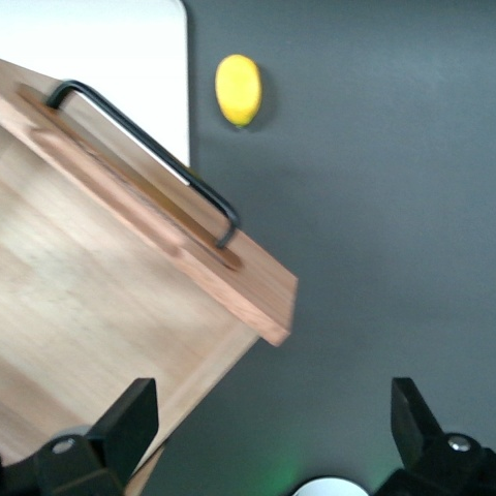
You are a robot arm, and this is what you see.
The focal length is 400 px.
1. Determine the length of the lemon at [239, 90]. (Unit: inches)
3.4 in.
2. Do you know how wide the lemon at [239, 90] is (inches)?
2.2 in.
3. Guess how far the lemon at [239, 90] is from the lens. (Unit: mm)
488 mm.
